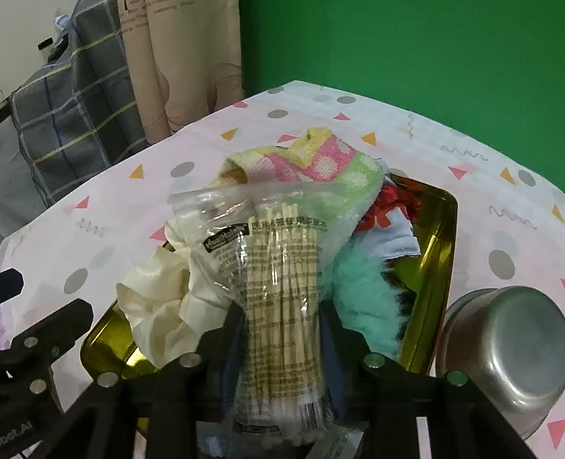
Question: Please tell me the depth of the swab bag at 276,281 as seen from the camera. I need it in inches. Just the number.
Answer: 4.3

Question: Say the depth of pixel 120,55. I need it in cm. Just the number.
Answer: 53.7

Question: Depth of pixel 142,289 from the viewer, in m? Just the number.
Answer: 0.127

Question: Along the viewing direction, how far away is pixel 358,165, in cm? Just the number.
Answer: 17.1

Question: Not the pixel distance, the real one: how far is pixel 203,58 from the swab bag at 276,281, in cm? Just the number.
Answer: 49.5

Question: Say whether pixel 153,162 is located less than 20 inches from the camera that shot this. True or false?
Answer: true

